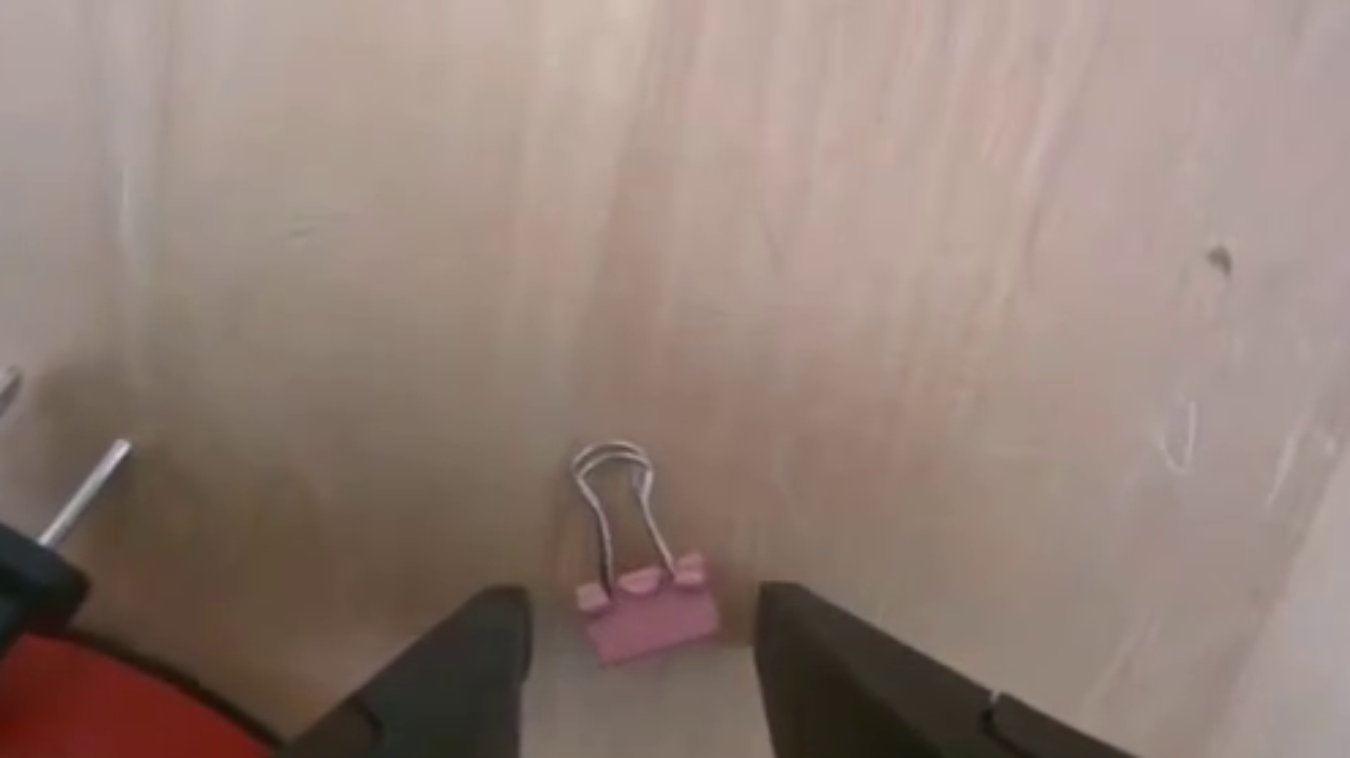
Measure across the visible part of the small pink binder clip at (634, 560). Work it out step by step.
True span ≈ 2.7 cm
Endpoints: (601, 443), (660, 650)
Apparent span = √((660 − 601)² + (650 − 443)²) = 215 px
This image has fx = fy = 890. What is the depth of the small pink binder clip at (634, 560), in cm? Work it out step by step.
Distance = focal length × true span ÷ apparent span = 890 × 2.7 ÷ 215 = 11.2 cm
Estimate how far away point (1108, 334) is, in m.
0.102
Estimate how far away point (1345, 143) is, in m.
0.097
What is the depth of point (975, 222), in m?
0.097
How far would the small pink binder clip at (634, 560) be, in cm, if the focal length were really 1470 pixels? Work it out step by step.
Distance = focal length × true span ÷ apparent span = 1470 × 2.7 ÷ 215 = 18.5 cm
